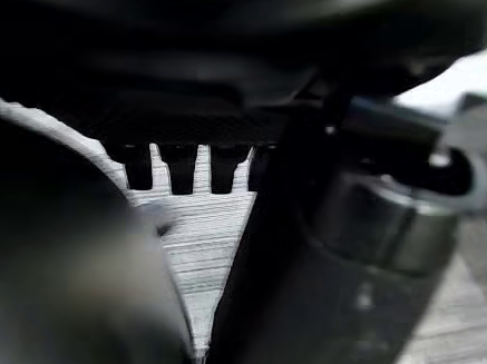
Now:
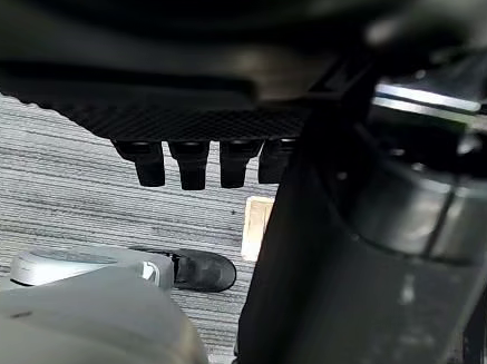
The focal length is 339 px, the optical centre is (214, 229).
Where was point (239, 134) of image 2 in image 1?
on the gripper
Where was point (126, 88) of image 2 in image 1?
on the gripper
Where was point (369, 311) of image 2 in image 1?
on the gripper
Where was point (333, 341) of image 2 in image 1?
on the gripper
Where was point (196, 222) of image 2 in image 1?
hidden
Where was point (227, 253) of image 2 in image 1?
hidden
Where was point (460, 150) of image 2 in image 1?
on the gripper
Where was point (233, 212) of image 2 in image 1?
hidden
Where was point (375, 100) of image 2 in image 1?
moved
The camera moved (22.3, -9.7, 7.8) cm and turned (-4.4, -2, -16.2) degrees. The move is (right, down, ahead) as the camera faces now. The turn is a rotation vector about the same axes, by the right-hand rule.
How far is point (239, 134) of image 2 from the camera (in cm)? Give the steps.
Same point in image 1: it moves with the camera, so can't triangulate
Estimated depth ≈ 8.6 cm
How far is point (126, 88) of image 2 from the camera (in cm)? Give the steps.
Same point in image 1: it moves with the camera, so can't triangulate
Estimated depth ≈ 6.2 cm
